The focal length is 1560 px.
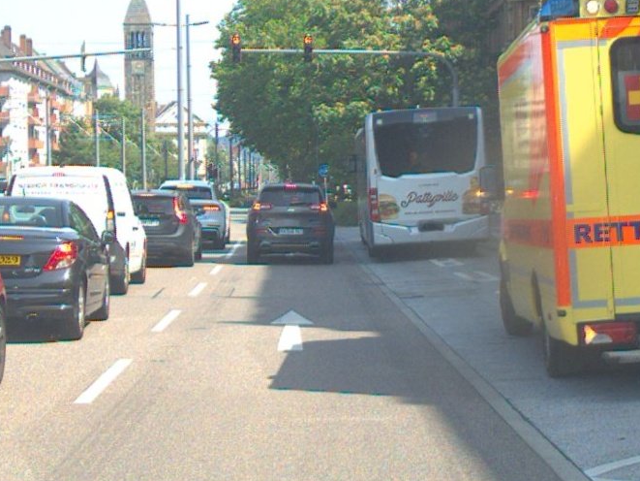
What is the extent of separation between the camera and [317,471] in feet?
27.2

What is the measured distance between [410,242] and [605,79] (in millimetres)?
17945

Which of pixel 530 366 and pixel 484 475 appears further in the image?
pixel 530 366

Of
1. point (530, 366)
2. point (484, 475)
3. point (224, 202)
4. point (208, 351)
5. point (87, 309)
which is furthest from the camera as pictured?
point (224, 202)

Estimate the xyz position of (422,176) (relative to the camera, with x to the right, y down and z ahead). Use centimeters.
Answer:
(214, -125, 3241)

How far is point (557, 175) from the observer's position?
1104cm

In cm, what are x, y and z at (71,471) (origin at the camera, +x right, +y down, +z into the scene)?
(-132, 116, 833)

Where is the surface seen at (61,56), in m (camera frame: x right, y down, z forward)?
(-8.14, -5.50, 49.03)

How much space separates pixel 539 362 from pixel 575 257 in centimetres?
264

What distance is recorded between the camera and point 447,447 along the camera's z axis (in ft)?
30.0

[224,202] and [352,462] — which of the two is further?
[224,202]

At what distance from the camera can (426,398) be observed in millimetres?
11341

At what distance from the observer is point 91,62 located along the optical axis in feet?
162

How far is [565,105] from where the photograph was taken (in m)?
11.0

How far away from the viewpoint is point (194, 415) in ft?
34.0

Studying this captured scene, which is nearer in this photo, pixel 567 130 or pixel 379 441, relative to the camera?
pixel 379 441

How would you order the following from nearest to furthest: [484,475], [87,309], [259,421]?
[484,475]
[259,421]
[87,309]

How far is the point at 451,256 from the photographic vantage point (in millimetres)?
32734

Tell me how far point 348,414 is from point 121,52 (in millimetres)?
39537

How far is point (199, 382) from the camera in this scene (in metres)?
12.3

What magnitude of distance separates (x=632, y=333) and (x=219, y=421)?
3.04m

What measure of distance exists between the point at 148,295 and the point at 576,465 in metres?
14.6

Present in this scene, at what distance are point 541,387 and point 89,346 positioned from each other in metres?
5.18
